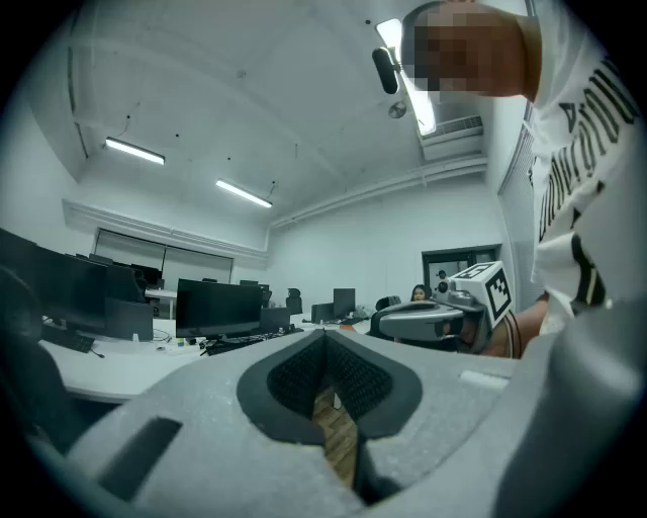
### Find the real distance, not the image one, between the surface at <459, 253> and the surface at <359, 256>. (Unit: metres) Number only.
1.68

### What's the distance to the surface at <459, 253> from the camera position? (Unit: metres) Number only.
1.85

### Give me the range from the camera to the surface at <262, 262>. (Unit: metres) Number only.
4.58

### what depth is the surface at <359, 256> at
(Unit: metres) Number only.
2.82

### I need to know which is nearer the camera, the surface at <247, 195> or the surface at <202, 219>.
surface at <247, 195>

